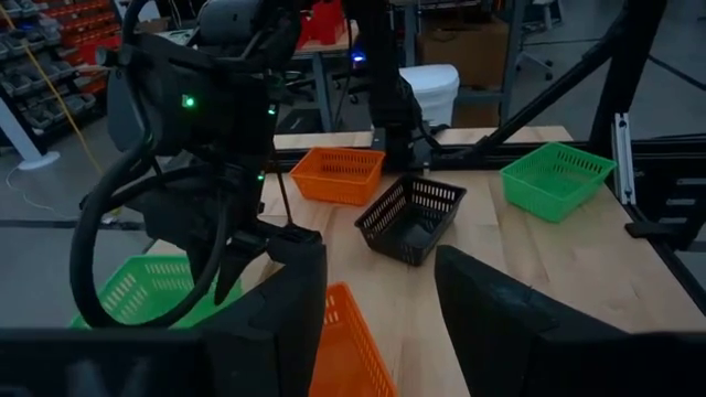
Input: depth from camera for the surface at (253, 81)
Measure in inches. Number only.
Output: 10.9
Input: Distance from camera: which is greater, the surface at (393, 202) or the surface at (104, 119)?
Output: surface at (104, 119)
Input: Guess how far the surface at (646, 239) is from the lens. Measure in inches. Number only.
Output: 20.0
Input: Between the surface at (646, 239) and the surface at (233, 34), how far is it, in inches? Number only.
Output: 23.4
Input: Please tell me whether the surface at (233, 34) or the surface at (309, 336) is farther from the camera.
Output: surface at (233, 34)
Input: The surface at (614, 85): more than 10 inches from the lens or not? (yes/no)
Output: Yes.
